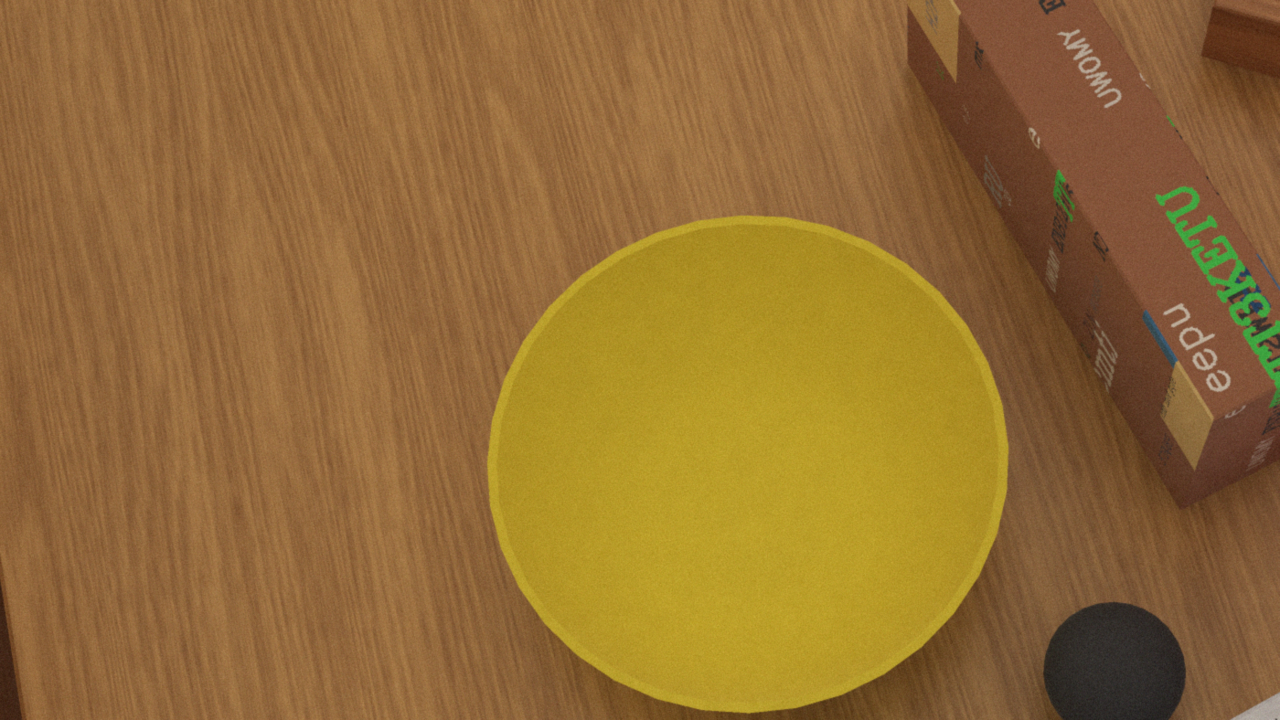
Question: Who's closer to the camera, pixel (496, 79) or the ball at (1114, 665)?
a: the ball at (1114, 665)
b: pixel (496, 79)
Answer: a

Question: What distance separates the bowl at (748, 463) from the camera?
a: 80 cm
b: 45 cm
Answer: a

Question: What's the camera depth reading for pixel (574, 598)?
a: 77 cm
b: 36 cm
Answer: a

Question: What's the distance from my viewpoint to pixel (1040, 94)?
a: 52 cm
b: 104 cm
c: 37 cm
d: 74 cm
Answer: d

